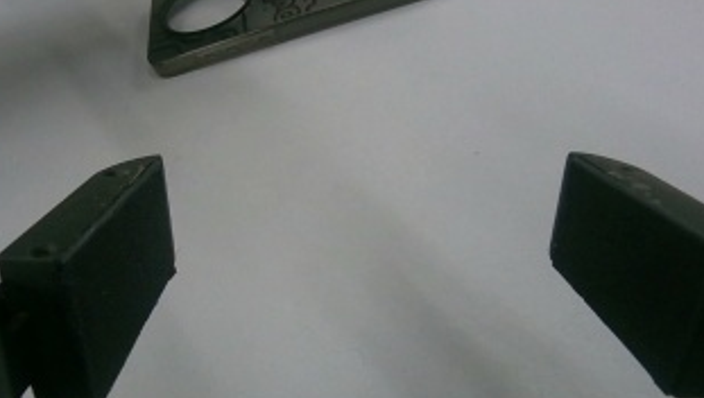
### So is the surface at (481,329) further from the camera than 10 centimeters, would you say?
Yes.

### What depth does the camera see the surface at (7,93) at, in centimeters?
28 centimeters.

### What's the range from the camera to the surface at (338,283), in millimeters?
171 millimeters.

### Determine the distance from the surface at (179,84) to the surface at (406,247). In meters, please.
0.15 meters.

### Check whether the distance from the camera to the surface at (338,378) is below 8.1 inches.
Yes.

